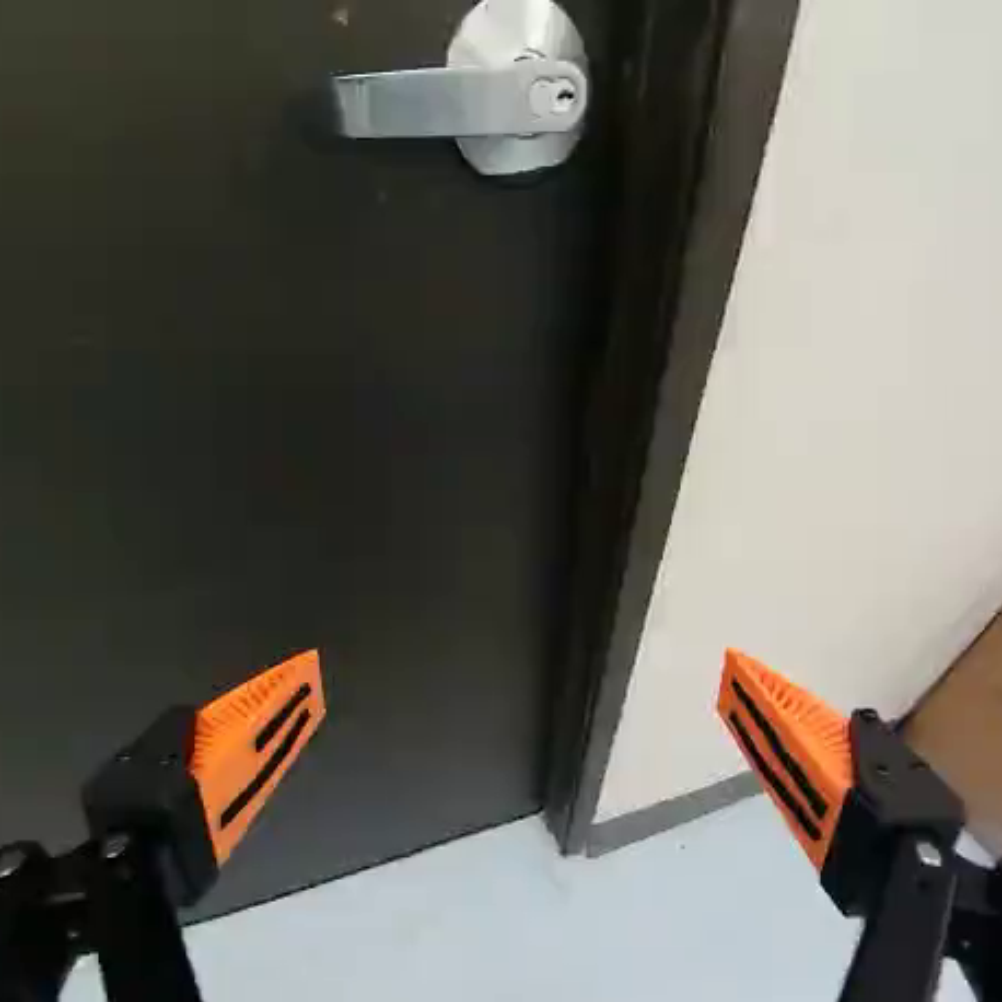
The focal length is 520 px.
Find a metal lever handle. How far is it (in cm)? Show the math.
Position in the image: (532, 97)
Edge pixels: (336, 104), (587, 95)
Apparent span = √((587 - 336)² + (104 - 95)²) = 251 px
Actual span ≈ 12.3 cm
Depth = focal length × actual span / apparent span = 520 × 12.3 / 251 = 25.5 cm
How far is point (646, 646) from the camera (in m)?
0.592
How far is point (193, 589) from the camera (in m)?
0.441
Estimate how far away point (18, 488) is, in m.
0.351
